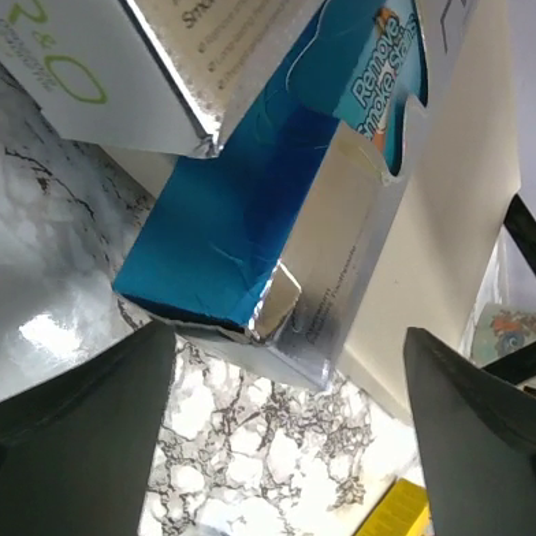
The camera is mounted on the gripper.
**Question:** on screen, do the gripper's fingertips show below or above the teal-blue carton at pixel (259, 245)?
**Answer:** Below

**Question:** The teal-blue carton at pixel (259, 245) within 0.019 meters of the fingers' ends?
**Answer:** Nope

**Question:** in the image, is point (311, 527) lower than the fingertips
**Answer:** Yep

